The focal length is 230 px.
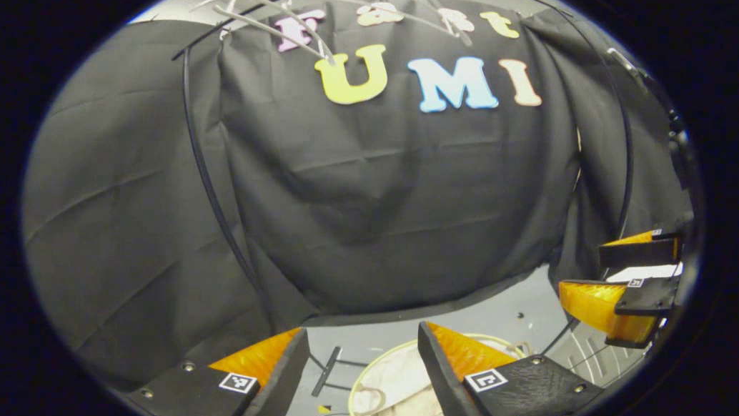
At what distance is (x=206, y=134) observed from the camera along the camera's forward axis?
0.783m

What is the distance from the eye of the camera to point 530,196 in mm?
889

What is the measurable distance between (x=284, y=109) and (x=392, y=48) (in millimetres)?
539

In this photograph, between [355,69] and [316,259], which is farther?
[316,259]

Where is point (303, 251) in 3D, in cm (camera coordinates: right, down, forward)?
(-30.7, 22.7, 101.2)

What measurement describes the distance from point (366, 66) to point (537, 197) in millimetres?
1010

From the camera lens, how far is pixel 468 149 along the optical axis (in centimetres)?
83.5

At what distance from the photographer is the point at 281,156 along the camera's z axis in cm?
88.0

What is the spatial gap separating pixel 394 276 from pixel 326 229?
418mm

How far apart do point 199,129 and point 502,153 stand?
1.300m

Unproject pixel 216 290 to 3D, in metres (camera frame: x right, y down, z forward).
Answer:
(-0.697, 0.421, 0.807)

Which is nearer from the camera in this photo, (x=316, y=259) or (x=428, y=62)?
(x=428, y=62)

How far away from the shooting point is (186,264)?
69.1 cm

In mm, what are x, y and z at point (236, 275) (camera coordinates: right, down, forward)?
(-640, 366, 927)

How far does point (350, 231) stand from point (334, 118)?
535mm

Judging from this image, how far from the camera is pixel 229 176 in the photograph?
932mm

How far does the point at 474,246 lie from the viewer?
3.222 ft

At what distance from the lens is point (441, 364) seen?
0.074 meters

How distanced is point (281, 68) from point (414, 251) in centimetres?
111.1

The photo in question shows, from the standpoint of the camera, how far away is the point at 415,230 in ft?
3.145
